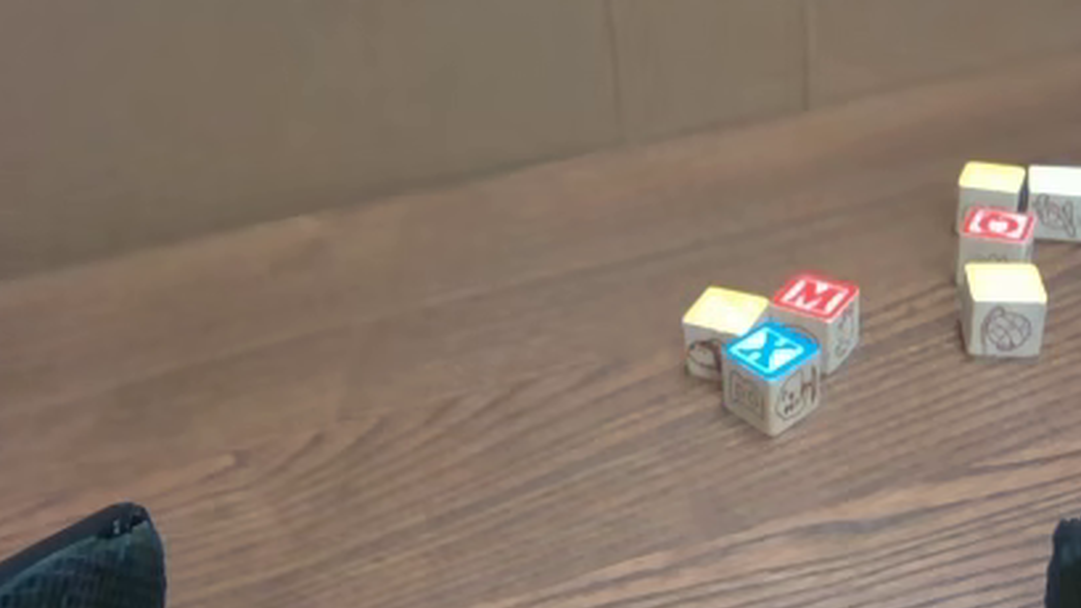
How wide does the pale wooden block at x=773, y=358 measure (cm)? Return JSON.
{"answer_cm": 4.0}
